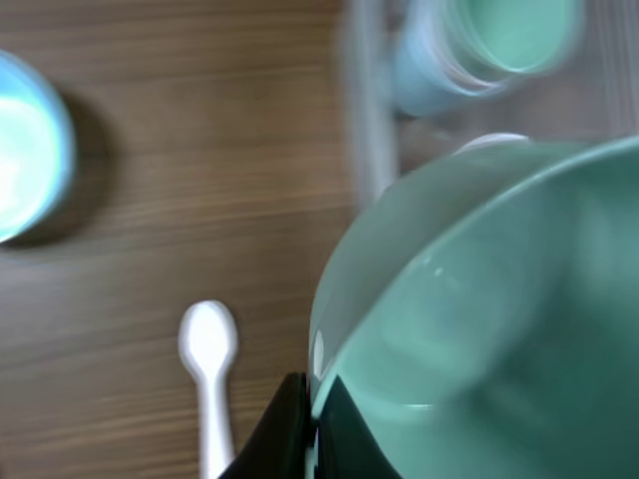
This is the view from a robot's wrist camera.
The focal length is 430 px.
the depth at the surface at (x=300, y=63)?
A. 0.757 m
B. 0.331 m
C. 0.219 m
D. 0.501 m
B.
the depth at the surface at (x=248, y=133)?
A. 0.672 m
B. 0.321 m
C. 0.154 m
B.
the depth at the surface at (x=557, y=29)?
A. 0.665 m
B. 0.234 m
C. 0.395 m
D. 0.139 m
B.
the depth at the surface at (x=427, y=20)?
A. 0.159 m
B. 0.246 m
B.
the depth at the surface at (x=477, y=369)?
A. 0.144 m
B. 0.311 m
A.
the depth at the surface at (x=252, y=63)?
A. 0.483 m
B. 0.324 m
C. 0.721 m
B.
What distance is there between the surface at (x=427, y=20) and the surface at (x=300, y=63)?
A. 0.240 m
B. 0.500 m
C. 0.115 m
C.
Say the depth of the surface at (x=402, y=52).
A. 0.186 m
B. 0.442 m
C. 0.287 m
D. 0.120 m
C.
